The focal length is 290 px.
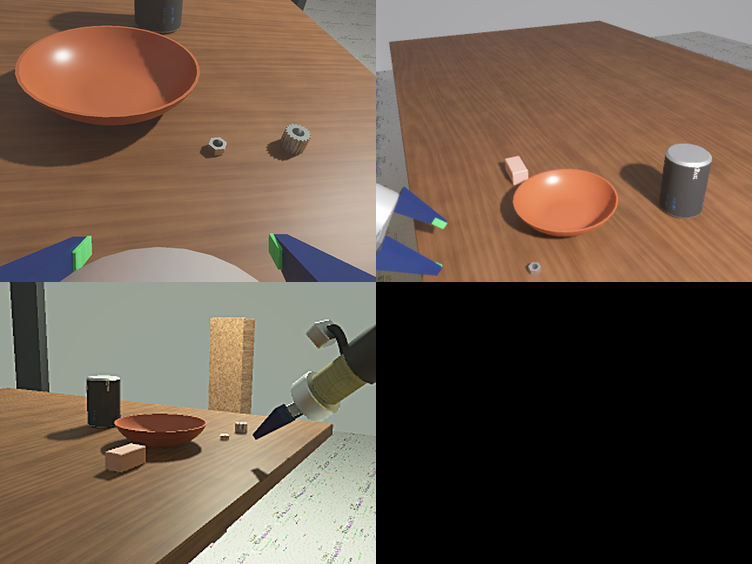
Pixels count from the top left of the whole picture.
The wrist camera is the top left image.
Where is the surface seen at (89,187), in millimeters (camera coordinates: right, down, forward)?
(-79, 37, 238)

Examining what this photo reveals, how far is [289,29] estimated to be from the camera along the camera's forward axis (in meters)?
0.530

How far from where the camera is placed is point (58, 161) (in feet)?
0.836

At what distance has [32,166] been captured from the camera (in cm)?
24.8

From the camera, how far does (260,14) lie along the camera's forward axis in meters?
0.571

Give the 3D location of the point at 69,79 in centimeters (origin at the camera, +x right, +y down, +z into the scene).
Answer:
(-13.0, -6.8, 32.9)

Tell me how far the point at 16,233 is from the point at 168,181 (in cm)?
11.3

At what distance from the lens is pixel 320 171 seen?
0.275 meters

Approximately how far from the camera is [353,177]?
272 mm

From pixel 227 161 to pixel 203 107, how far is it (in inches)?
3.30

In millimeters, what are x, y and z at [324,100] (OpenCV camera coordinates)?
(177, -52, 366)

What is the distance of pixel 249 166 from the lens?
271 millimetres

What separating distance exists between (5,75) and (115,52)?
4.81 inches

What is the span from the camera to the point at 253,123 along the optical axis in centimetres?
31.7

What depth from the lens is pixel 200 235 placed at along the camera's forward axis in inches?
8.50
